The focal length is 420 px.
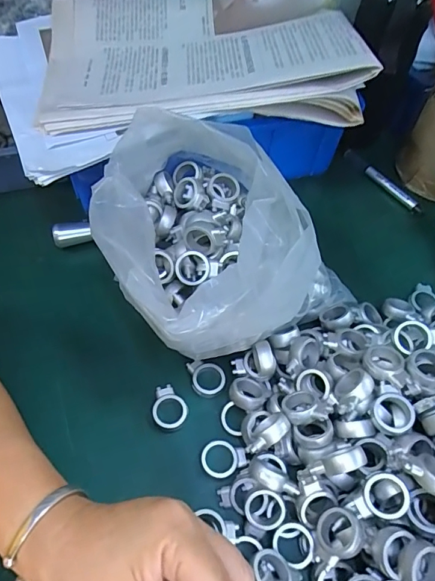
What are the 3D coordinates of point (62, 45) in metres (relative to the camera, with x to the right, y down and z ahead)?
(-0.149, -0.234, 0.406)

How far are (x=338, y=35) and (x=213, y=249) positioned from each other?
0.716 ft

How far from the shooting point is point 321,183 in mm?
466

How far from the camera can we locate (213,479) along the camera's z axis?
0.29m

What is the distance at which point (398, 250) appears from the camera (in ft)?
1.40

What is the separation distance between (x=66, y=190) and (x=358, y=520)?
1.324ft

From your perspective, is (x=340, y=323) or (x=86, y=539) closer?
(x=86, y=539)

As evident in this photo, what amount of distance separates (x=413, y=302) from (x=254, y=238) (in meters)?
0.17

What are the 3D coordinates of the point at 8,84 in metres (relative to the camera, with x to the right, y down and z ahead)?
(-0.205, -0.202, 0.414)

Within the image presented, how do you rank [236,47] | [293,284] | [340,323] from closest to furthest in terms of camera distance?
[293,284]
[340,323]
[236,47]

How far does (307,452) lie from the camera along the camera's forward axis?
0.924 ft

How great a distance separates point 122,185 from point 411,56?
317 millimetres

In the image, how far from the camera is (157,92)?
36.2 centimetres

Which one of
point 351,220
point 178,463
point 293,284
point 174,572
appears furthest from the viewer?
point 351,220

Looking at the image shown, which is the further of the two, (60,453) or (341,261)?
(341,261)

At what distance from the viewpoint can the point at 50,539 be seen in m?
0.20

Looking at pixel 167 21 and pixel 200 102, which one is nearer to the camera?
pixel 200 102

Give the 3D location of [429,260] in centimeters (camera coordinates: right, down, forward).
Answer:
(20.5, -2.9, 41.8)

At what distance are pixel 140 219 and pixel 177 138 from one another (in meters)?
0.09

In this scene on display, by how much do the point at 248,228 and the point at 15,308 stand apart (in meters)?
0.22

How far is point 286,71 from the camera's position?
35.0 cm

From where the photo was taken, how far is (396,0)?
380 mm

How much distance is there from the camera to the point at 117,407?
1.059 ft
